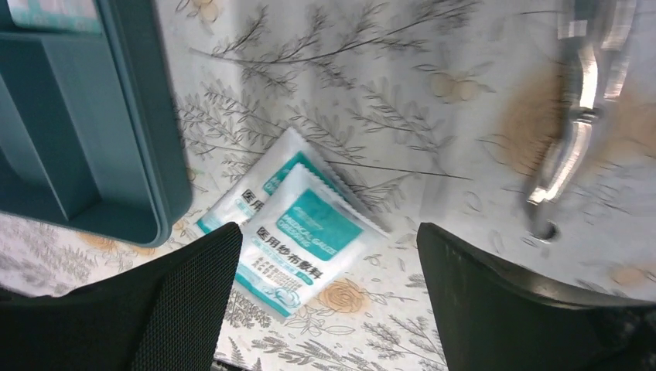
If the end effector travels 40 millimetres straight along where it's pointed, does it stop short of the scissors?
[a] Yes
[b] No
[b] No
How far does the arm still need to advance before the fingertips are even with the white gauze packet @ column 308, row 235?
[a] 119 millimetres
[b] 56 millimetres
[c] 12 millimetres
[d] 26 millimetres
[c] 12 millimetres
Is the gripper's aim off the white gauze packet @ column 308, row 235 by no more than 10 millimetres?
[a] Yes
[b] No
[b] No
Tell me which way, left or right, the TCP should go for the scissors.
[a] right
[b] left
[a] right
